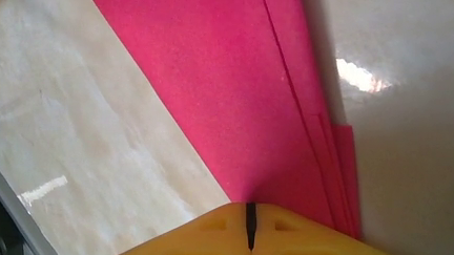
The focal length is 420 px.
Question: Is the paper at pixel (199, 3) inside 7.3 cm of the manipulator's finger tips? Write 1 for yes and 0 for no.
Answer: 1

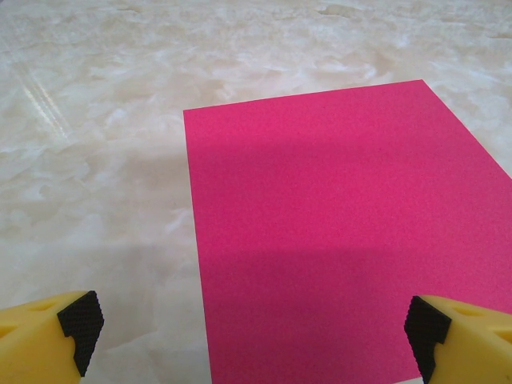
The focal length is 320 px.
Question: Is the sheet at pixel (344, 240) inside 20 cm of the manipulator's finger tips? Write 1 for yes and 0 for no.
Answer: 1

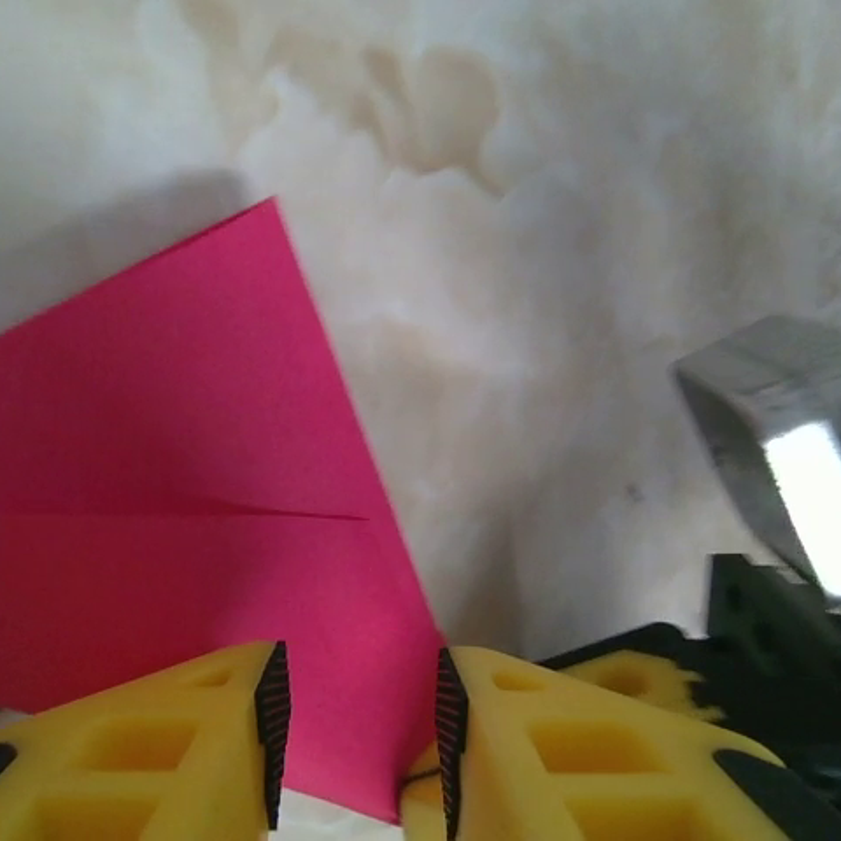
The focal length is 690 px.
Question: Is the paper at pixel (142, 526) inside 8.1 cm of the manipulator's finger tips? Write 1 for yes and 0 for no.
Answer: 1

